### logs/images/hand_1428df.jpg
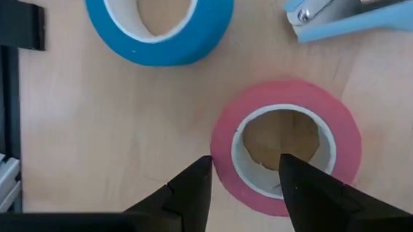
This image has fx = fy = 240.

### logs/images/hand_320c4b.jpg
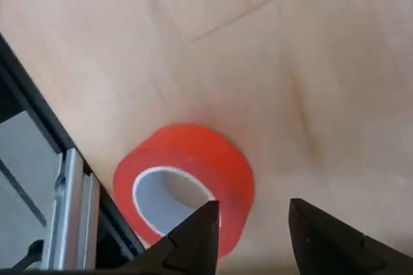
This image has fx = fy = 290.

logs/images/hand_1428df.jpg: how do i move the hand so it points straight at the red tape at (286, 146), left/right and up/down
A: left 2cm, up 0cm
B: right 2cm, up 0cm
B
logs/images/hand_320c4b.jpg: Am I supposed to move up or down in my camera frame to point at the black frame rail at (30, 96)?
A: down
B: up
B
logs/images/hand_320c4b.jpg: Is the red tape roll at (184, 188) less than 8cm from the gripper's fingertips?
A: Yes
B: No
A
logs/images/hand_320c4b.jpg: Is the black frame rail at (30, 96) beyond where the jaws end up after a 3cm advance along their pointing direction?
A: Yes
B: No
A
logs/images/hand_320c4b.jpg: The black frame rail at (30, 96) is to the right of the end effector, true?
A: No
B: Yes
A
